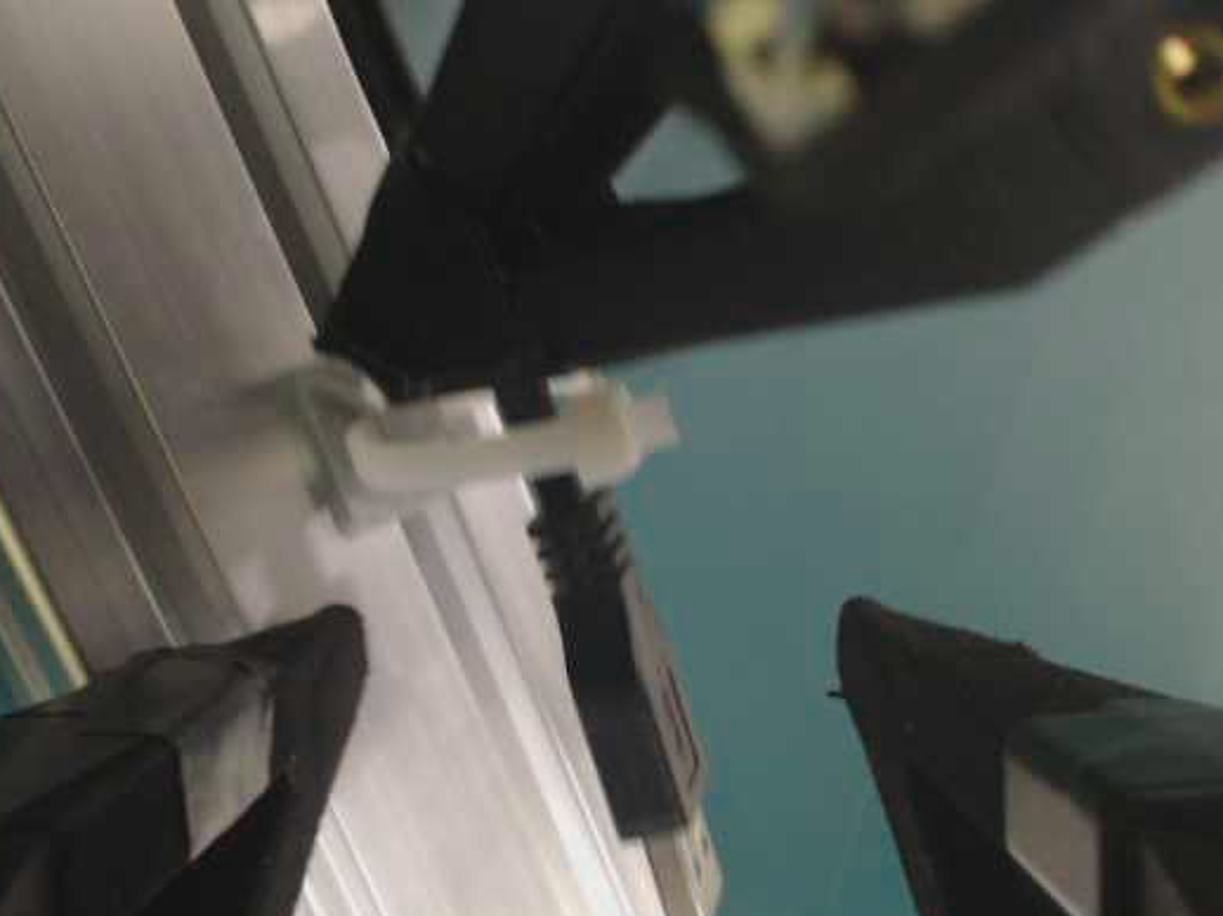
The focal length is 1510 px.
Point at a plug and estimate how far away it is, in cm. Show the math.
Pixel: (636, 721)
Edge pixels: (561, 480), (672, 834)
Size in pixels = sqrt((672 - 561)^2 + (834 - 480)^2) = 371 px
Actual size ≈ 3.7 cm
Distance = focal length * actual size / size in pixels = 1510 * 3.7 / 371 = 15.1 cm
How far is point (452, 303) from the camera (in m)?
0.14
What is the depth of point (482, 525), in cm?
18.4
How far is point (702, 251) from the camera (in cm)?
12.3
